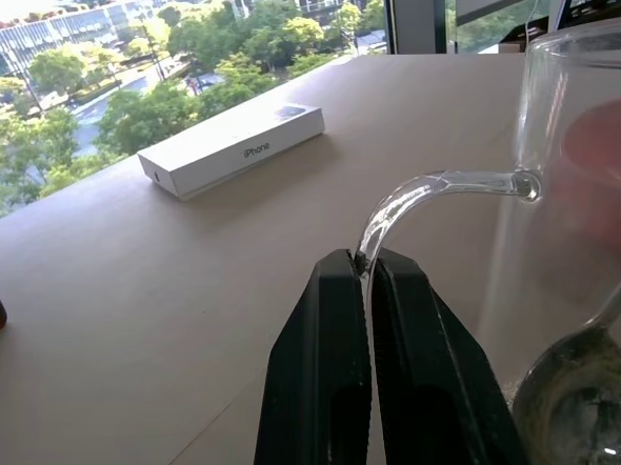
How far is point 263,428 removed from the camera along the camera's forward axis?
0.200ft

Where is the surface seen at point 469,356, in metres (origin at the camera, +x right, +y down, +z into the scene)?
(0.025, 0.019, 0.065)

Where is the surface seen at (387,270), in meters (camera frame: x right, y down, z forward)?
(0.015, 0.007, 0.082)

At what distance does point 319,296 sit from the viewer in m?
0.07

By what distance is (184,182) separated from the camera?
382 millimetres

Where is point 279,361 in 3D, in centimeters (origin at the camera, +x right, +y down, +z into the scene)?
(-0.5, 2.1, 6.9)

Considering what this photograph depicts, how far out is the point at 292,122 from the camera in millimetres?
424

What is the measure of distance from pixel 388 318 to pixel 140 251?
0.28 m

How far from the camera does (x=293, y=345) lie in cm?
6.9

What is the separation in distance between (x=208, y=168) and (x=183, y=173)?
0.077 feet

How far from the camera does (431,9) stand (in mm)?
1116

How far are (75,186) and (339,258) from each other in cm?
48.2

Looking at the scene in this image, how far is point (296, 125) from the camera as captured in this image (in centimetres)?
42.7

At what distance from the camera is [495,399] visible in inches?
2.36

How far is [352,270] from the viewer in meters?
0.08
